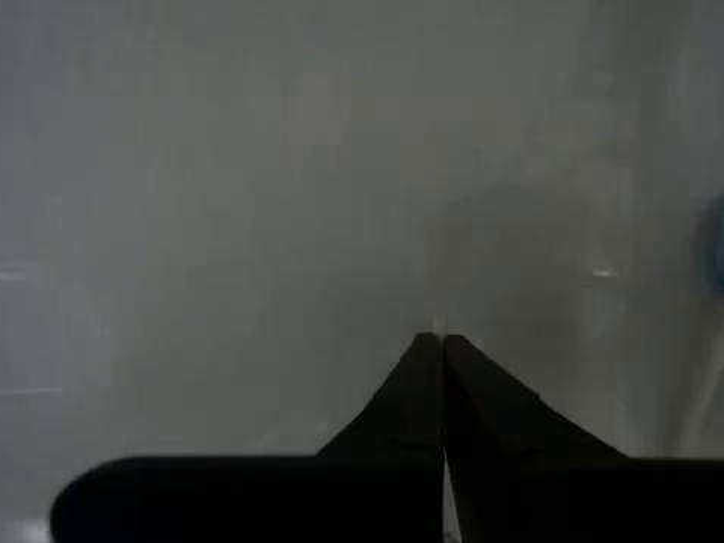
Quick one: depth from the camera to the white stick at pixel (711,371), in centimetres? 11.7
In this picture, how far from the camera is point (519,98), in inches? 4.5
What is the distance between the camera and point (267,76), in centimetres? 13.1
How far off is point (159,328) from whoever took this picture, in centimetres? 14.4
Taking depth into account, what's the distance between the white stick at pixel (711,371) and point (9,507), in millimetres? 211
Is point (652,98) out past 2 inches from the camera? yes
